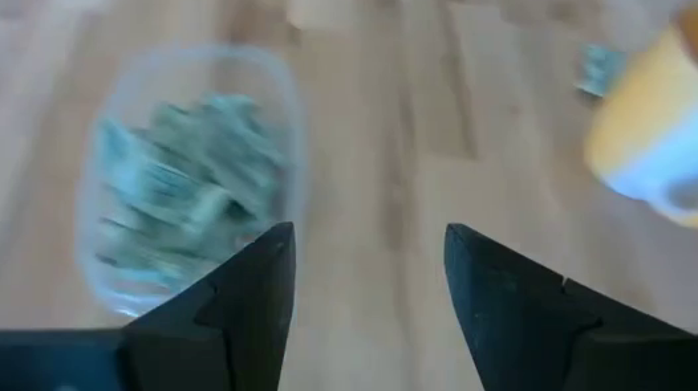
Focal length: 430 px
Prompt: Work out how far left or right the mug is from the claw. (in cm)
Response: Looks like 16.2 cm right.

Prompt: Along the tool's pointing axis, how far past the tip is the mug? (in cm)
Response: 11.3 cm.

